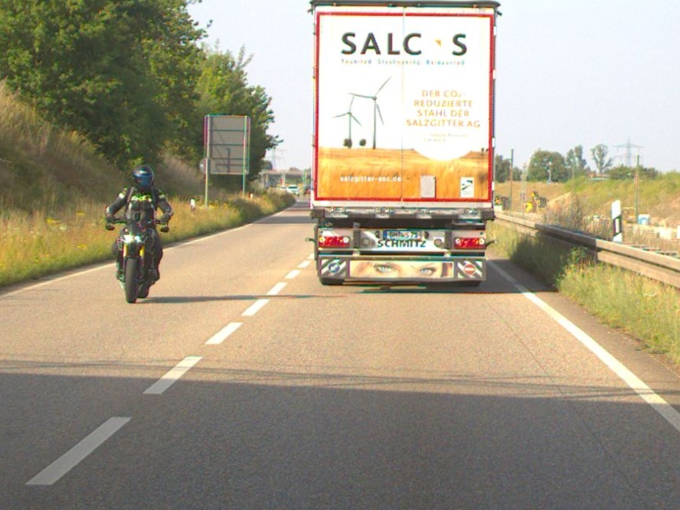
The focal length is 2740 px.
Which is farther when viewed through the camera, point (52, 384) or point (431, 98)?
point (431, 98)

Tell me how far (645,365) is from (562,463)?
8105mm

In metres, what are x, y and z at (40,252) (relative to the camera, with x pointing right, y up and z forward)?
(-4.71, 0.04, 43.30)

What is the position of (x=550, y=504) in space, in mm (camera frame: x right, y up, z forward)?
(1021, -1195, 13238)

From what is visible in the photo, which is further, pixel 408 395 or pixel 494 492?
pixel 408 395

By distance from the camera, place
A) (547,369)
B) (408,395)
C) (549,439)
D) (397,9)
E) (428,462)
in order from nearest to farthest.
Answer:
(428,462)
(549,439)
(408,395)
(547,369)
(397,9)

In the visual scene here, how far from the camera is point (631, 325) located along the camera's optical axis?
2912 centimetres

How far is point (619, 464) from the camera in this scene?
15.0 meters

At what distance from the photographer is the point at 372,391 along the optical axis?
20.2 meters

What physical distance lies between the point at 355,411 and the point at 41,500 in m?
5.53

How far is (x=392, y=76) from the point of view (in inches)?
1458

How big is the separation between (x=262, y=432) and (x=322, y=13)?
20.5m

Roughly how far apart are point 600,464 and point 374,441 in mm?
1763

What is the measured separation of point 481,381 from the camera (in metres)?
21.1

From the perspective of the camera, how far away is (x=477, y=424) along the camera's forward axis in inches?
688

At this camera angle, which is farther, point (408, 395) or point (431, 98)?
point (431, 98)

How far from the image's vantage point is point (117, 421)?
57.4 ft

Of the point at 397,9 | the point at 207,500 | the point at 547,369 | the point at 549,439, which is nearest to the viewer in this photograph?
the point at 207,500

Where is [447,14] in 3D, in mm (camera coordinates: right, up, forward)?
(1446, 3239, 37058)

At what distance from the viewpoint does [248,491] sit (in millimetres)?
13790

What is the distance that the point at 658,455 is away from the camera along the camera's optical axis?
15.5 meters

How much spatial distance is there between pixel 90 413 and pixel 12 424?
785 millimetres

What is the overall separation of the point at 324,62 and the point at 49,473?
22.9 meters
